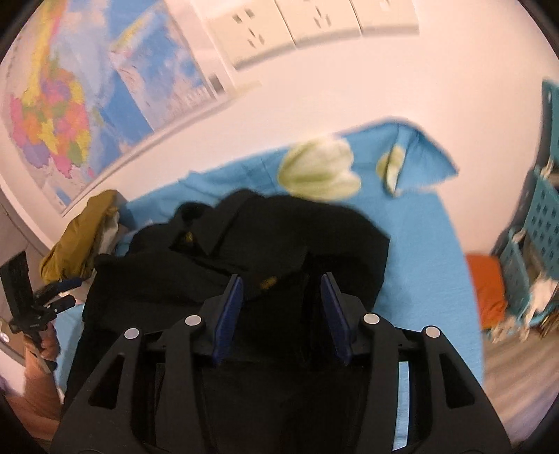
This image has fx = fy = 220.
How much further away from here is the spot at (128, 173) than the spot at (444, 153) in centimeters? No need to be exact. 15 centimeters
The spot at (261, 75) or the spot at (454, 305): which one is nearer the camera? the spot at (454, 305)
farther from camera: the spot at (231, 70) or the spot at (148, 142)? the spot at (148, 142)
